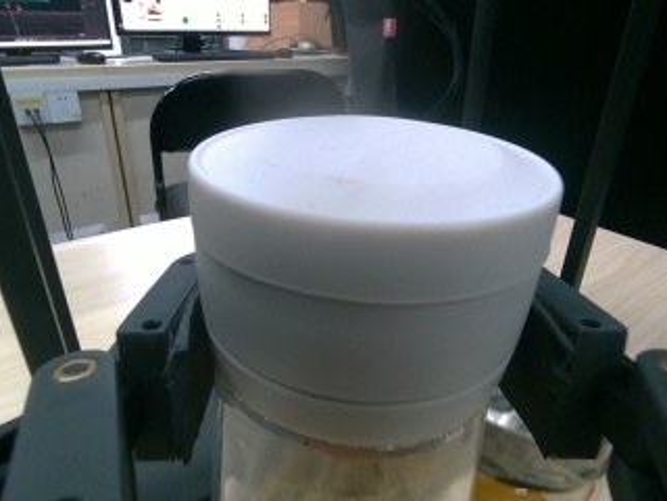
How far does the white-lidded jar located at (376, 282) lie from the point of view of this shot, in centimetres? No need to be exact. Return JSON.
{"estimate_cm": 6}

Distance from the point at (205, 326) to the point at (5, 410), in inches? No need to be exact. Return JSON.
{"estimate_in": 11}

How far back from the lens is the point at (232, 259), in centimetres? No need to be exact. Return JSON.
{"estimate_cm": 6}

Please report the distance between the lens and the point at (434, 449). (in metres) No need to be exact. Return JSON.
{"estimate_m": 0.07}

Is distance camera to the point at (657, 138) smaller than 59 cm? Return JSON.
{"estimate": false}

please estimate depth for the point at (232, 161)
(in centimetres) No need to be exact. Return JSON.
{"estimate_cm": 7}

